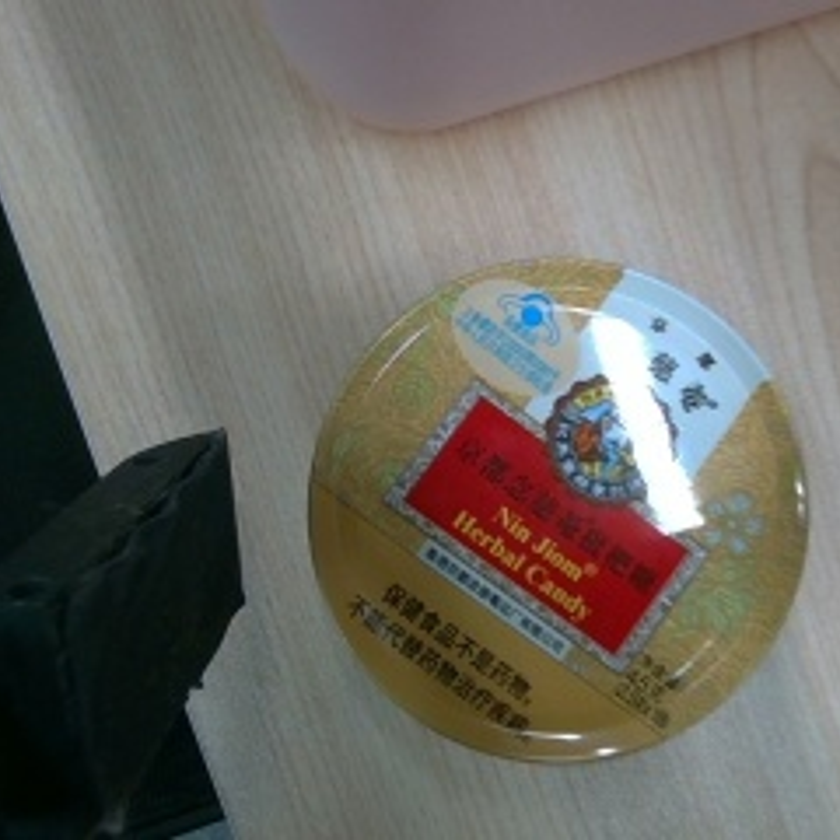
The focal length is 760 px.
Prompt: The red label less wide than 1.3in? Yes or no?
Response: Yes.

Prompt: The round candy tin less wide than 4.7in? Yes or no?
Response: Yes.

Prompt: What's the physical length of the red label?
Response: 1.4in or so.

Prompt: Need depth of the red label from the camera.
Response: Around 4.1in.

